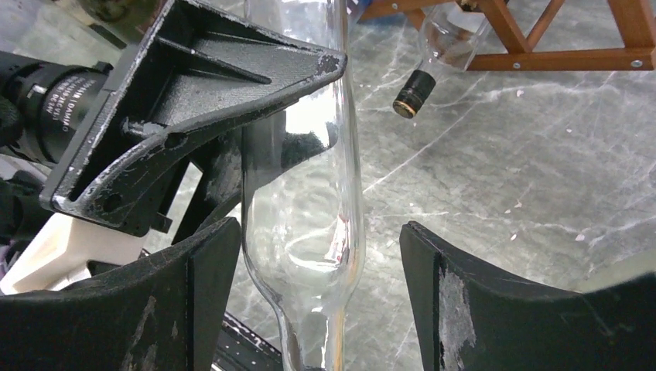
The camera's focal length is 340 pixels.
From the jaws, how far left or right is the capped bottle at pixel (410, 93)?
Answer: 3.4 inches to the right, approximately.
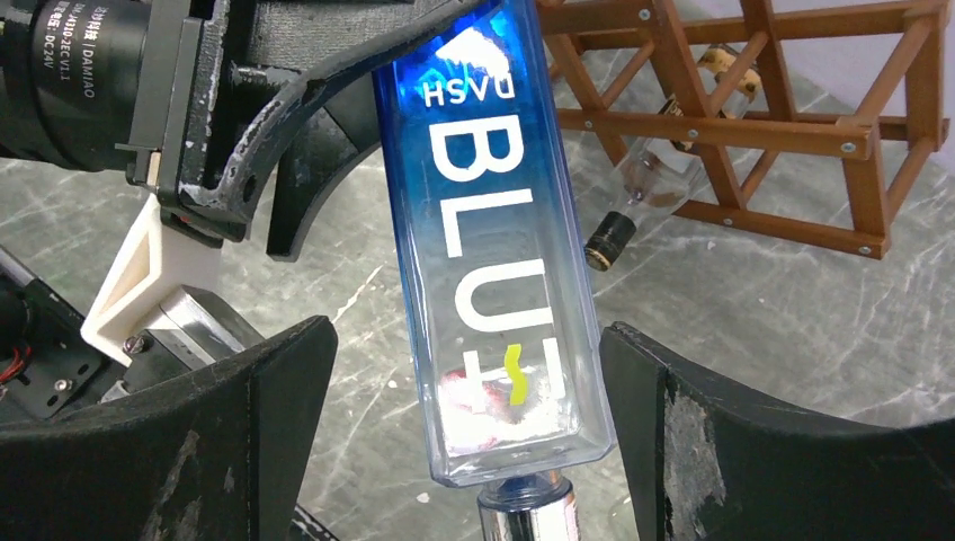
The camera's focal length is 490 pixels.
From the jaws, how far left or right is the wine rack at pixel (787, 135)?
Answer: 8.0 inches to the right, approximately.
